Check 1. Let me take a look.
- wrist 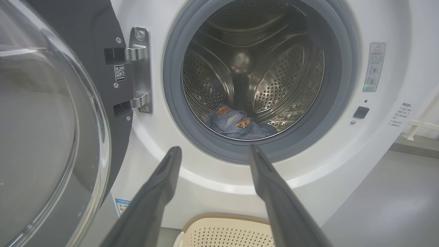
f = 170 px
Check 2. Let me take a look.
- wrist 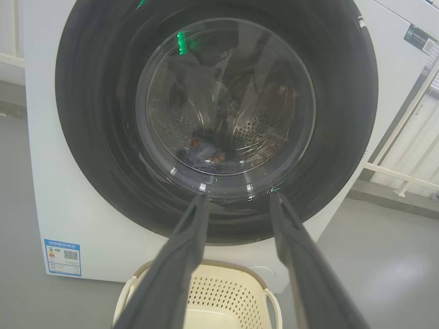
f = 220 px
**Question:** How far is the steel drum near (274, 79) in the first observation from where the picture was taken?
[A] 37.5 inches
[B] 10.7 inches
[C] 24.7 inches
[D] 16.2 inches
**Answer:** C

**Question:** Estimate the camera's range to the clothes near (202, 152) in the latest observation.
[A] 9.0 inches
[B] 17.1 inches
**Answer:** B

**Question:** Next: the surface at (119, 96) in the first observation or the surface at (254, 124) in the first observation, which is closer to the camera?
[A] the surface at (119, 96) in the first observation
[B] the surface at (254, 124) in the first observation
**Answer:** A

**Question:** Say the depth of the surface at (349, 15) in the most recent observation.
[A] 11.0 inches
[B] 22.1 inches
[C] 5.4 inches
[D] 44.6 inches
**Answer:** A

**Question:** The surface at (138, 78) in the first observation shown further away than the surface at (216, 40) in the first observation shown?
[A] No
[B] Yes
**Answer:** A

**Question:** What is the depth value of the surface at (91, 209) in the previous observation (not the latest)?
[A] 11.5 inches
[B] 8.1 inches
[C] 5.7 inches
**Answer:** C

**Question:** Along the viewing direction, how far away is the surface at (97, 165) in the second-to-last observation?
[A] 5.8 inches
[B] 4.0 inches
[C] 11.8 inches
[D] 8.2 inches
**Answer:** A

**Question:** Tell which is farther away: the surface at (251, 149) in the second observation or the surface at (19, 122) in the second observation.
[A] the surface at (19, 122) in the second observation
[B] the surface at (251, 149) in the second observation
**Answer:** A

